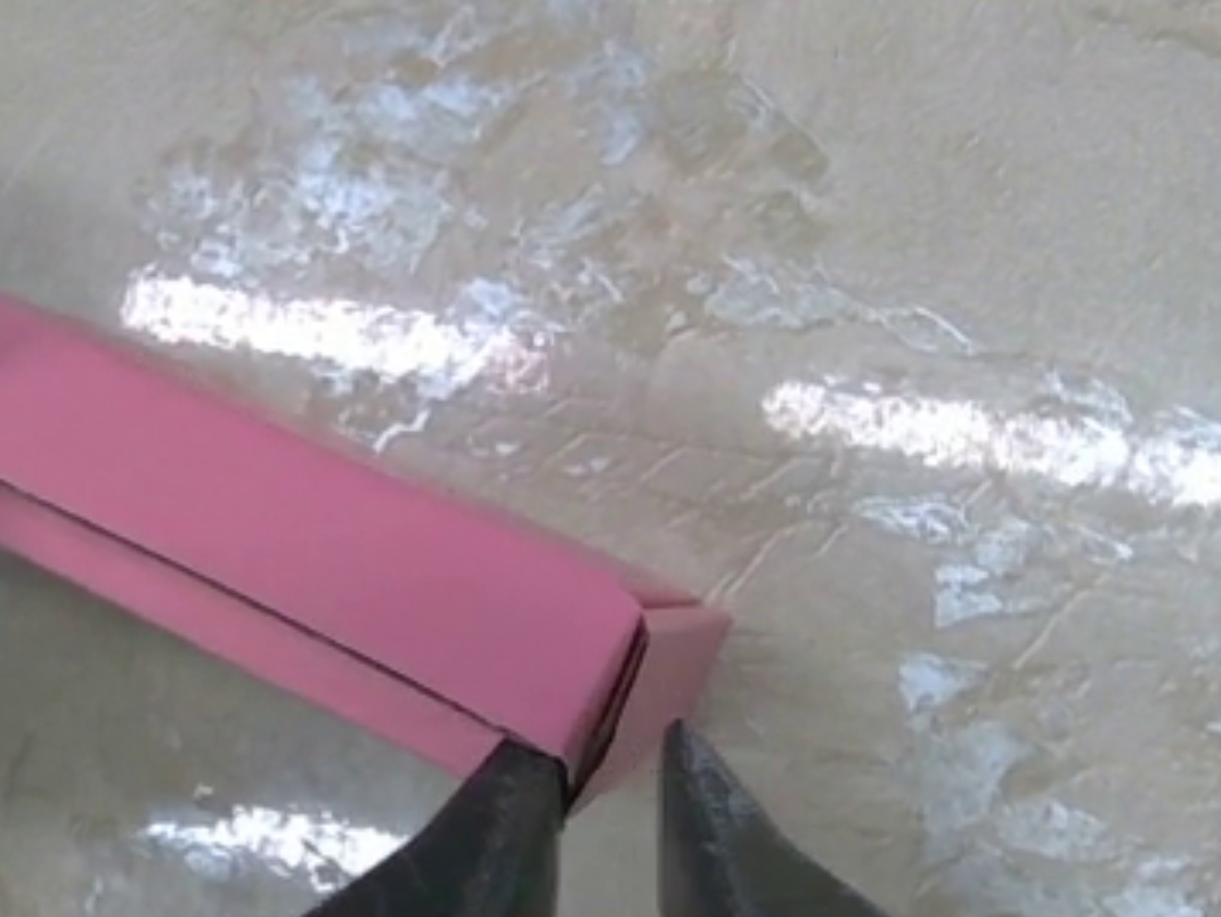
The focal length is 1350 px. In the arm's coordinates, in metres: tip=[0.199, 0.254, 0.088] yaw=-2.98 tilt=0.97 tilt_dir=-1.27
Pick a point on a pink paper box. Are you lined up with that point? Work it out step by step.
Pink paper box: pixel (449, 627)
Spot straight below the gripper: (596, 760)
Error right in the image ≈ -0.014 m
Error up in the image ≈ 0.014 m
Image right, in the arm's axes = (cos(yaw), sin(yaw)) = (cos(-2.98), sin(-2.98)) = (-0.987, -0.161)
Image up, in the arm's axes = (-sin(yaw), cos(yaw)) = (0.161, -0.987)
Move = error right × image right + error up × image up = -0.014 × (-0.987, -0.161) + 0.014 × (0.161, -0.987) = (0.016, -0.012) m
Target = tip + move = (0.199, 0.254) + (0.016, -0.012) = (0.215, 0.242) m
Length of the move = √(0.016² + (-0.012)²) = 0.02000 m
Lined up (within 0.02 m)? 0.02000 ≥ 0.02, so no
